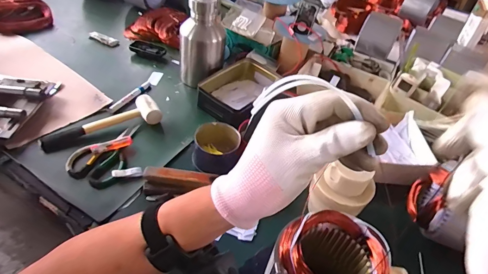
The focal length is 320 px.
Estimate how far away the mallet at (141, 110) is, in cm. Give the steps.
Edge pixels: (39, 140), (159, 107)
Actual size ~ 28.4 cm
Apparent size = sqrt((159 - 39)**2 + (140 - 107)**2) = 124 px
Distance from the camera = focal length * actual size / apparent size = 320 * 28.4 / 124 = 73.3 cm
